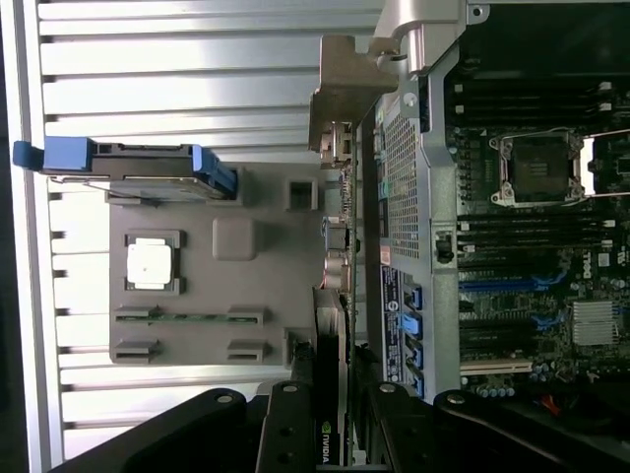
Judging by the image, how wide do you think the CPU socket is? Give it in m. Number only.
0.081
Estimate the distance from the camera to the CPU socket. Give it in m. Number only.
0.389
